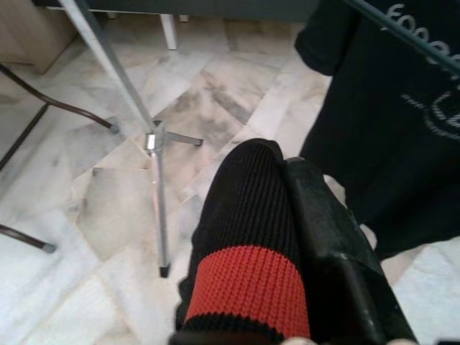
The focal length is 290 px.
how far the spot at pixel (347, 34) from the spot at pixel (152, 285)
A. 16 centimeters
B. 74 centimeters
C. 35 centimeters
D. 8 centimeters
B
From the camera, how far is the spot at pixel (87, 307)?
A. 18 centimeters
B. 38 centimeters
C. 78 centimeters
C
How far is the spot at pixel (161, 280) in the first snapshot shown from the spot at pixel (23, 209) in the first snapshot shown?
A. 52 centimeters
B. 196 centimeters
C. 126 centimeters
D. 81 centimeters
A
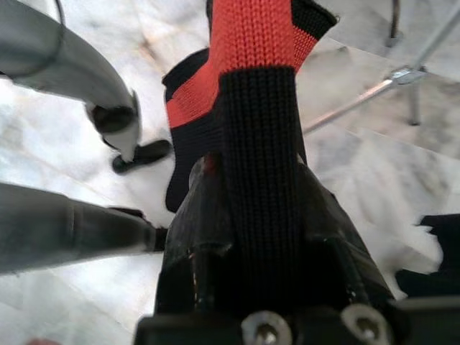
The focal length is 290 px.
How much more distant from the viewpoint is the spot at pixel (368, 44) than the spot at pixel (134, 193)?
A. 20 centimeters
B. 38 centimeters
A
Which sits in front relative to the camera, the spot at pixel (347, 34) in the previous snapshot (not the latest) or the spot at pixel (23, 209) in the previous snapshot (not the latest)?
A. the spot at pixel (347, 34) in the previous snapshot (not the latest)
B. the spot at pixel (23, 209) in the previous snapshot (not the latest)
A
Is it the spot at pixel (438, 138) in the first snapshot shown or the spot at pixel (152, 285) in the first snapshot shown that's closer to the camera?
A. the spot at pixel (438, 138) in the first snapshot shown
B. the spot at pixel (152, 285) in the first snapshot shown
A
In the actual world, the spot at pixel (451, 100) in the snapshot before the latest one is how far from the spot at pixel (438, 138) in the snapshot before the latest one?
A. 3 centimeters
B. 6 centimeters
B
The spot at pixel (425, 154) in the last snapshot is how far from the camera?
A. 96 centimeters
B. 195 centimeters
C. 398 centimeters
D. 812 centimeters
A
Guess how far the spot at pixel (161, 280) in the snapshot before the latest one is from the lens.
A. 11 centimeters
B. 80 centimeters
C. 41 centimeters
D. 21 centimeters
B
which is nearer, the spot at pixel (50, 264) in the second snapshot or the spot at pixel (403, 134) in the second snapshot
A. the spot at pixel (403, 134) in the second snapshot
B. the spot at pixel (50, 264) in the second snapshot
B
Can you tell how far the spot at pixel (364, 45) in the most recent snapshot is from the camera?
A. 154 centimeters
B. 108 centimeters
B
